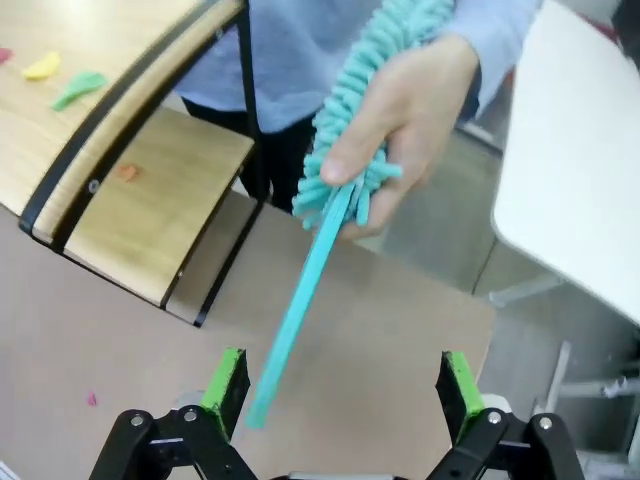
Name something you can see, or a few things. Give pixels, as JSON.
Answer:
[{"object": "duster handle", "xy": [301, 300]}]

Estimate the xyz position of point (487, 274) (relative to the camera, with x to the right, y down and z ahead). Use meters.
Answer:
(0.684, 0.094, 1.298)

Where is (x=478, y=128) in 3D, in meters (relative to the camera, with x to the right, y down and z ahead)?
(0.735, -0.531, 1.422)

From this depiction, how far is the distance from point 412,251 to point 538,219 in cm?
84.0

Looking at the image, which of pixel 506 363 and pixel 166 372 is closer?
pixel 166 372

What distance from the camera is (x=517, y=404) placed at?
3.958 ft

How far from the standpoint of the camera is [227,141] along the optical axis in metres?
0.379

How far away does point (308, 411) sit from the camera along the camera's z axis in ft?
1.442

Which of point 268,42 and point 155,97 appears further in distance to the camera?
point 268,42

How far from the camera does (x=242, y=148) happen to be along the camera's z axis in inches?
14.75

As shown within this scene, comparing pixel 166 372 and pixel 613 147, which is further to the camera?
pixel 613 147

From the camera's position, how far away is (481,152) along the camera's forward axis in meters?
1.456

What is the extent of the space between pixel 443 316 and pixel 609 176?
47.0 cm

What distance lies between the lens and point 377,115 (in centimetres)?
17.4

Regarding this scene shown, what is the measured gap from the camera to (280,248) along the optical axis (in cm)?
51.2

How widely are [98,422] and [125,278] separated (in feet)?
0.920

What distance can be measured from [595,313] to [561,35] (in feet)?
4.093

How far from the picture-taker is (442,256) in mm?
1326
